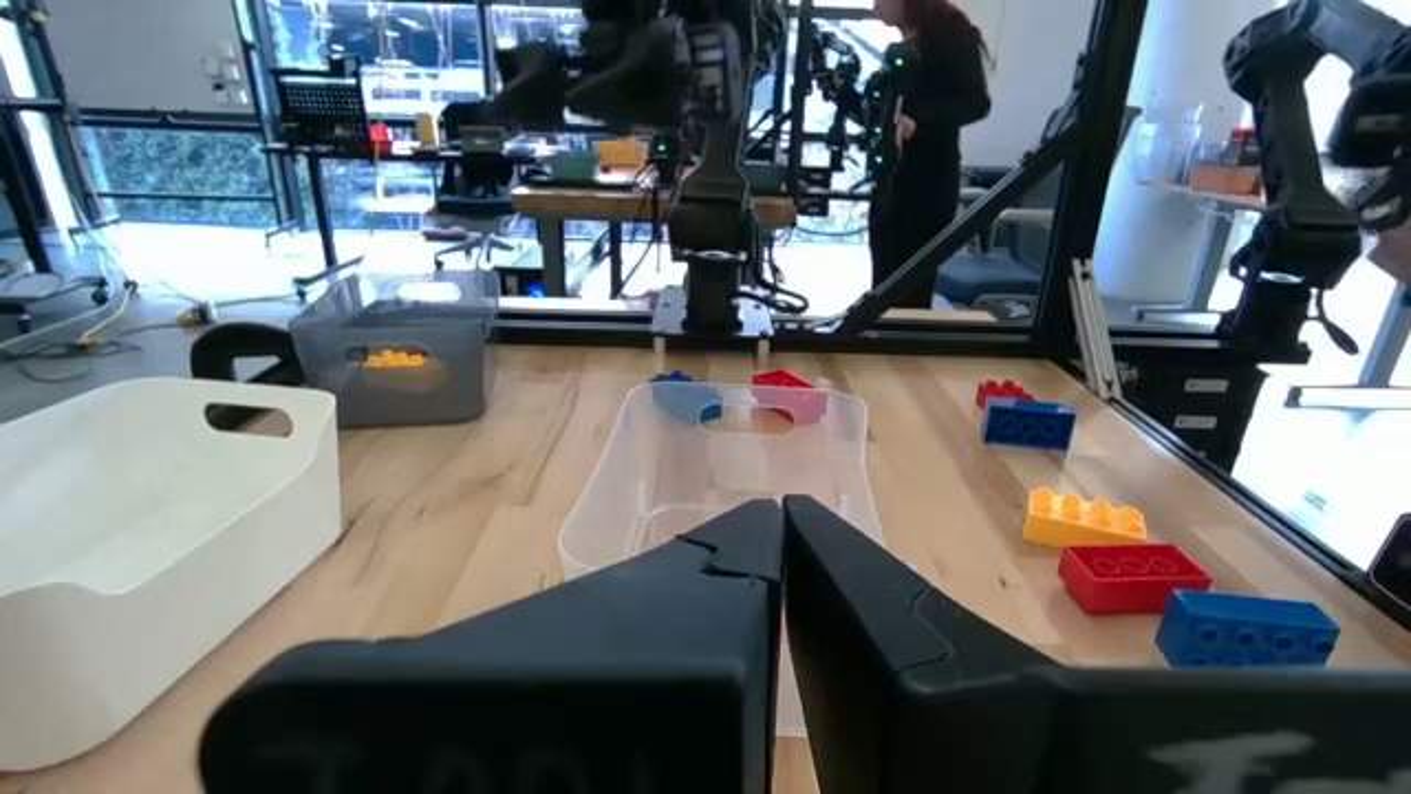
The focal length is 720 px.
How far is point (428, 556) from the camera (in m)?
0.40
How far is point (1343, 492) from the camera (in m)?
2.35
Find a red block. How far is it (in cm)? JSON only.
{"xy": [1118, 576], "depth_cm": 37.5}
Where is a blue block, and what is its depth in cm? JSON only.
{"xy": [1222, 629], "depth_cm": 33.3}
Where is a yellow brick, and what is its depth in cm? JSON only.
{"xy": [1065, 519], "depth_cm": 43.2}
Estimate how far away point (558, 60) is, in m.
0.48
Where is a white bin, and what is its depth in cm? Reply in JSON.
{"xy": [168, 514], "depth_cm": 41.4}
